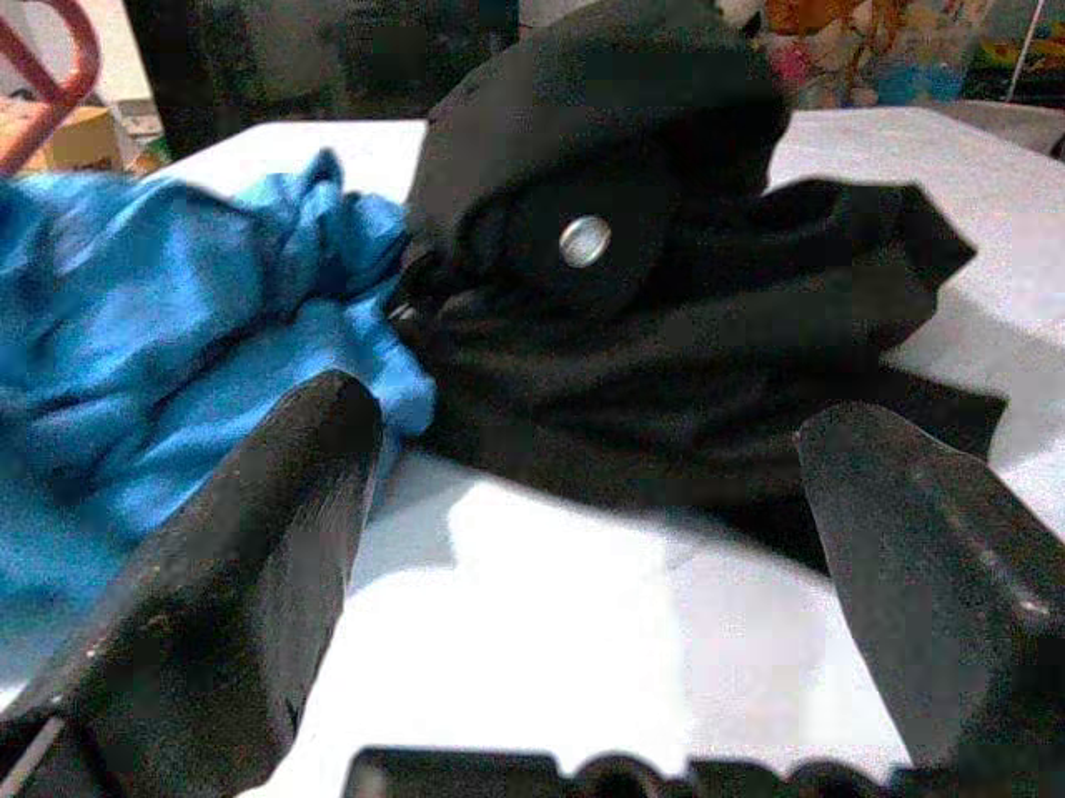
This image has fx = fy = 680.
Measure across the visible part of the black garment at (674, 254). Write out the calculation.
Real span ≈ 19.1 cm
Edges: (393, 317), (926, 199)
Span in pixels = sqrt((926 - 393)^2 + (317 - 199)^2) = 546 px
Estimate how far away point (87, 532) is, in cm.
14.5
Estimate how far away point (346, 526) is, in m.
0.087
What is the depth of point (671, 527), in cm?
18.8
